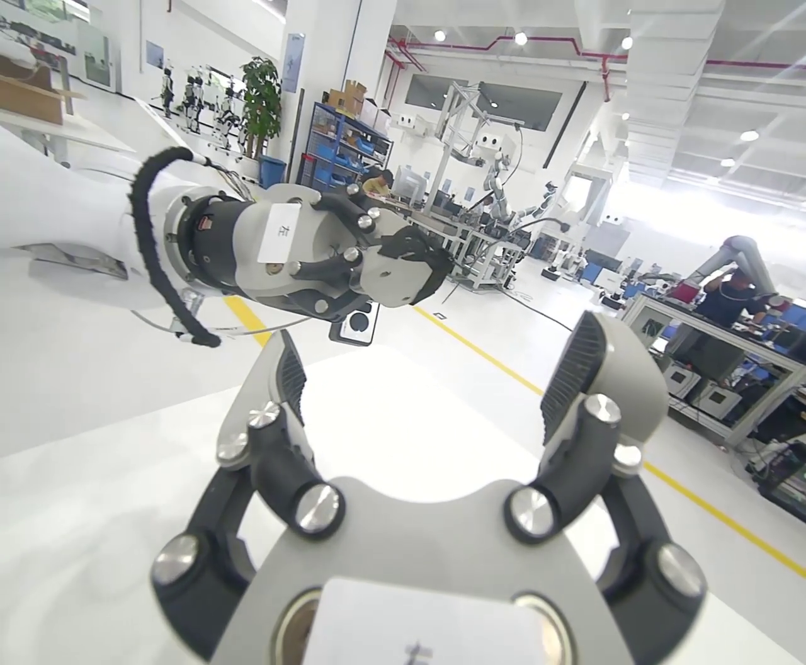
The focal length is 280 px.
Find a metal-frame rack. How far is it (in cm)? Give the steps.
Position in the image: (342, 146)
Opposite edges: (307, 142), (384, 167)
Apparent span = sqrt((384 - 307)**2 + (167 - 142)**2) = 81 px
Actual span ~ 134.4 cm
Depth = focal length * actual span / apparent span = 280 * 134.4 / 81 = 464.6 cm
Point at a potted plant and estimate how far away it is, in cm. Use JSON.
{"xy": [261, 96], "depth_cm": 446.0}
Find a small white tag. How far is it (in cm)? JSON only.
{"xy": [281, 227], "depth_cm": 16.4}
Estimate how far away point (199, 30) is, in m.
5.13
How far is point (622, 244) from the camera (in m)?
6.23
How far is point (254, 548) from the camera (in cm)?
28.0
